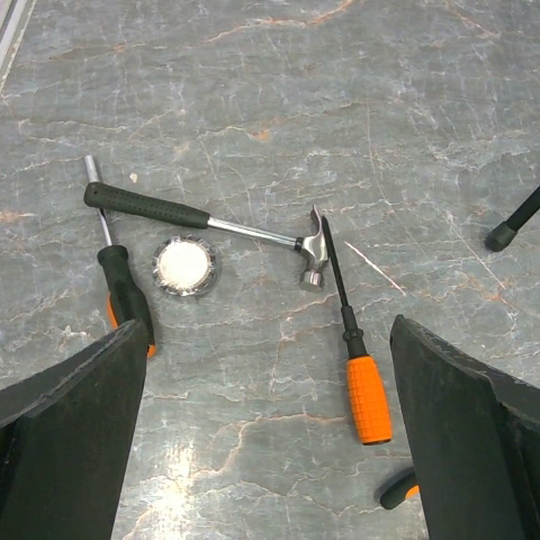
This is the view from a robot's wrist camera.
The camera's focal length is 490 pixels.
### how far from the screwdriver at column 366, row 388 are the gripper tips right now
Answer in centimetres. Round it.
Estimated at 23 centimetres.

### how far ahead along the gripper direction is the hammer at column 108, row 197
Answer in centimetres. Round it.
Estimated 23 centimetres.

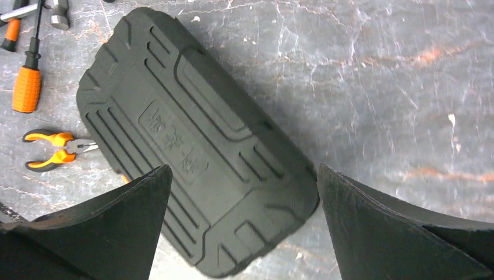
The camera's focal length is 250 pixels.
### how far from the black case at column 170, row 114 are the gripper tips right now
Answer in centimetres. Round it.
Estimated at 10 centimetres.

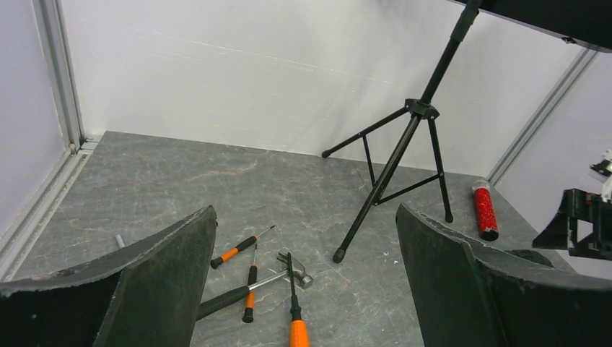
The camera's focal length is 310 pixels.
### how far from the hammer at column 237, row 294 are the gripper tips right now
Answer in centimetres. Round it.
Estimated at 35 centimetres.

